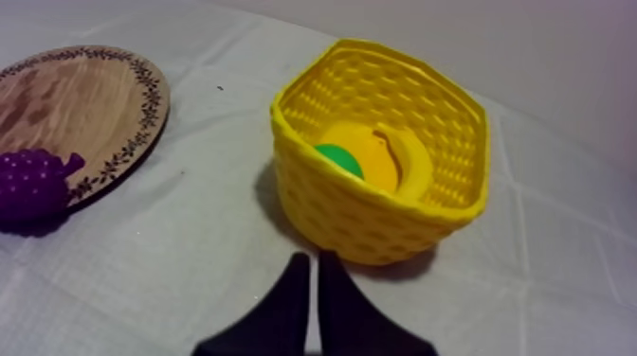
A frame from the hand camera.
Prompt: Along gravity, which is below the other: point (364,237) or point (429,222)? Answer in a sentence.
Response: It's point (364,237).

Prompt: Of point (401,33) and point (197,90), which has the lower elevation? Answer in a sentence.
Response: Point (197,90) is lower.

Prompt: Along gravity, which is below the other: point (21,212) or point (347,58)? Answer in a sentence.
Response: It's point (21,212).

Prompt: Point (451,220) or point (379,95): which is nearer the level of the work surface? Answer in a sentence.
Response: It's point (379,95).

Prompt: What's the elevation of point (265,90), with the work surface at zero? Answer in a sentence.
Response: It's 0.0 centimeters up.

